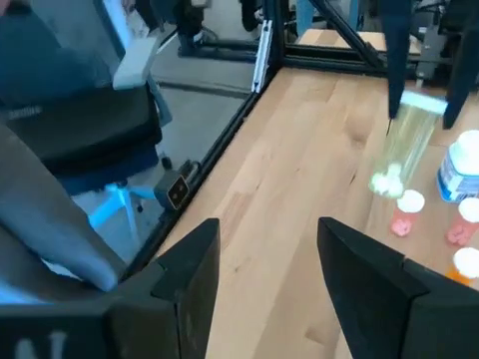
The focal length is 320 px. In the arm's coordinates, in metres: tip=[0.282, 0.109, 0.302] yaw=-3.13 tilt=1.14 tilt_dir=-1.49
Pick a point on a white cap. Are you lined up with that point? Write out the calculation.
White cap: at (470, 259)
Going straight down, the gripper lands: below the picture
Offset right in the picture ≈ 0.168 m
Offset up in the picture ≈ 0.087 m
Picture right, in the arm's axes = (cos(yaw), sin(yaw)) = (cos(-3.13), sin(-3.13)) = (-1.000, -0.012)
Picture up, in the arm's axes = (-sin(yaw), cos(yaw)) = (0.012, -1.000)
Move = offset right × picture right + offset up × picture up = 0.168 × (-1.000, -0.012) + 0.087 × (0.012, -1.000) = (-0.167, -0.089) m
Goal = tip + move = (0.282, 0.109) + (-0.167, -0.089) = (0.115, 0.020) m
Length of the move = √((-0.167)² + (-0.089)²) = 0.189 m
Lined up (within 0.02 m)? 0.189 ≥ 0.02, so no
